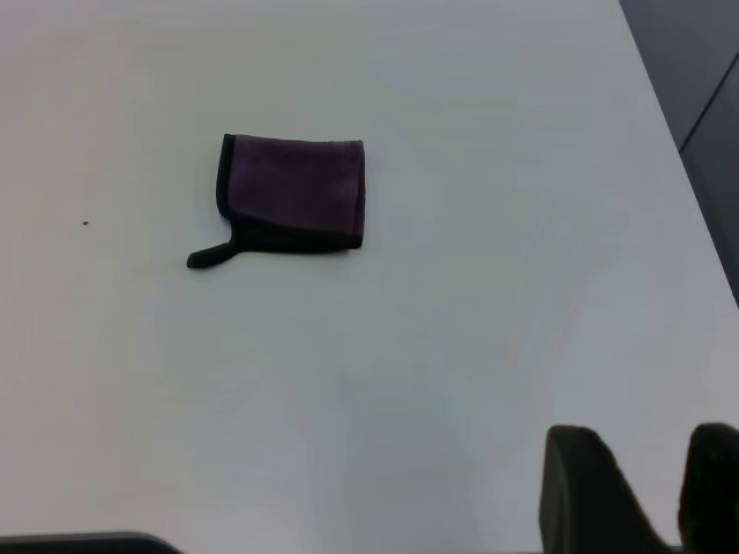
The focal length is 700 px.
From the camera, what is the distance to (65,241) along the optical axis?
55.3 cm

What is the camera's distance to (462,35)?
71.2cm

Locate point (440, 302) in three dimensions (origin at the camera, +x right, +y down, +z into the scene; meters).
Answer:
(0.060, 0.016, 0.544)

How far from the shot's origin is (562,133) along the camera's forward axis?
2.128 ft

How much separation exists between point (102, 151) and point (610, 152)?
1.466 feet

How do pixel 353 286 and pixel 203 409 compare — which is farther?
pixel 353 286

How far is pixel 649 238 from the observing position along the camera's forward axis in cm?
59.0

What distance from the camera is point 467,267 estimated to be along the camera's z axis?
564 millimetres

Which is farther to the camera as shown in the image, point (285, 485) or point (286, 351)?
point (286, 351)

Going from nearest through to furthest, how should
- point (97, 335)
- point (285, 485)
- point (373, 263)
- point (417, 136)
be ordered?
point (285, 485)
point (97, 335)
point (373, 263)
point (417, 136)

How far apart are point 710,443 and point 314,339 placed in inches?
16.29

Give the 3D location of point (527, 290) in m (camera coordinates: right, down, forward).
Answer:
(0.129, 0.006, 0.556)

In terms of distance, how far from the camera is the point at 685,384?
520 mm

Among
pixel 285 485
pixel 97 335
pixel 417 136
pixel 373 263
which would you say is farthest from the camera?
pixel 417 136

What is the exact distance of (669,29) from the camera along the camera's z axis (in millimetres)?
1026

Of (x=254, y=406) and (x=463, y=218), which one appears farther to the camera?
(x=463, y=218)

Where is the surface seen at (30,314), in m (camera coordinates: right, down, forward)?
(-0.243, 0.023, 0.518)

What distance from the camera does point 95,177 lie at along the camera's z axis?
58.8cm

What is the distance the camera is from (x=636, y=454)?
0.490m

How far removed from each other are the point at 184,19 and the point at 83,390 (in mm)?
395

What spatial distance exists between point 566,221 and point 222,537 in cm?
36.8

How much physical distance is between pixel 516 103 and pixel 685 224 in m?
0.188

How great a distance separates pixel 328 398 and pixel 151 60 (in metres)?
0.379
